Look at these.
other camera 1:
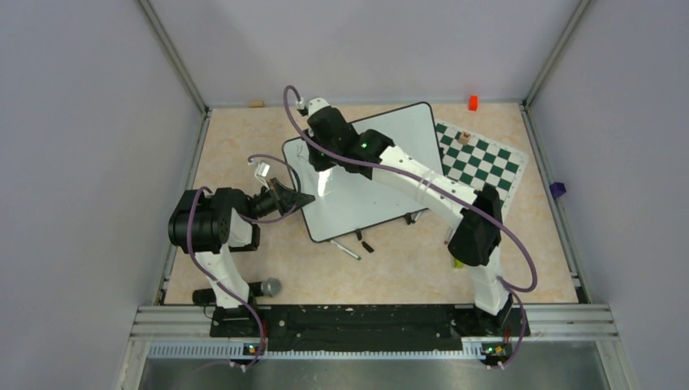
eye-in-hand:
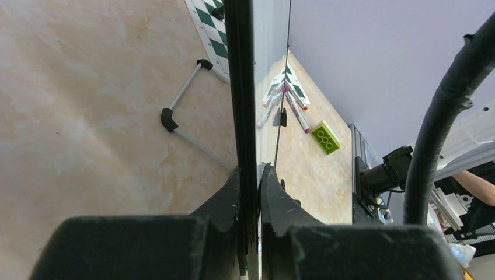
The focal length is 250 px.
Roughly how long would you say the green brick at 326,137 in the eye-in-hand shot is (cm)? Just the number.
6.9
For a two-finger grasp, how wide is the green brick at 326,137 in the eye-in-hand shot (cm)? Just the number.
4.0
